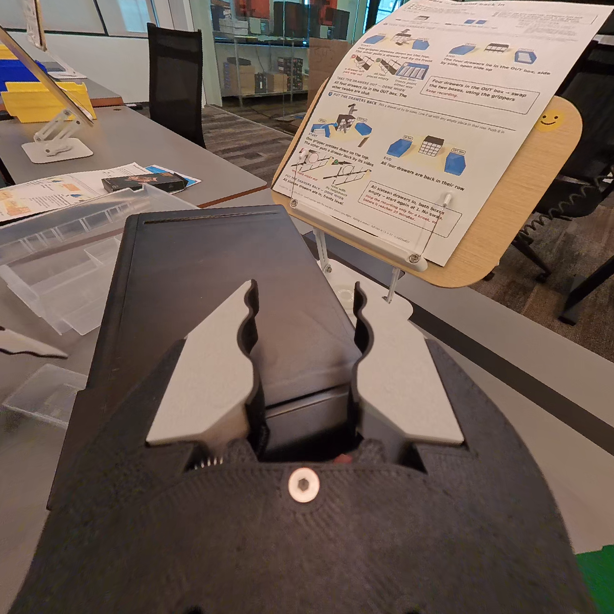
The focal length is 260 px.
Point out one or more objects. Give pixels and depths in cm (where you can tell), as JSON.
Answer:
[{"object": "wooden stand", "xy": [547, 147], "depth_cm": 27.9}, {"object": "clear box", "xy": [59, 259]}, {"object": "cabinet", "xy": [216, 265], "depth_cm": 20.8}]

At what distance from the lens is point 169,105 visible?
136.7 cm

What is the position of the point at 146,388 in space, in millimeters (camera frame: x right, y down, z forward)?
(-45, 23, 73)

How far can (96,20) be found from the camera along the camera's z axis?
332.8 centimetres

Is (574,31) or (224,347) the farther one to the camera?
(574,31)

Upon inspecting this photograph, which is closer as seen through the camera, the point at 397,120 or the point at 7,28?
the point at 397,120

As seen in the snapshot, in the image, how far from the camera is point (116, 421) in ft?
0.210

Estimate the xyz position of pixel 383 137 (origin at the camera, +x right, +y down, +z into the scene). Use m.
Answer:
(0.104, -0.231, 0.352)

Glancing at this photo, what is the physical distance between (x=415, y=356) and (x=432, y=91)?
0.408m

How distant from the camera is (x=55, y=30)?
3.136 metres

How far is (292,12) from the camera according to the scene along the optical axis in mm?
4173

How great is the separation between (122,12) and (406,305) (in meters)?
5.590

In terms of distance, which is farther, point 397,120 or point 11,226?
point 11,226

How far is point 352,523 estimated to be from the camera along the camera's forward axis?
4.5cm

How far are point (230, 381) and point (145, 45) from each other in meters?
5.686

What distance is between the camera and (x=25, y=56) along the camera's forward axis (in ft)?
2.171

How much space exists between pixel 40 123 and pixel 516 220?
1694 mm

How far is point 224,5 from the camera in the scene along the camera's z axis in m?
3.766
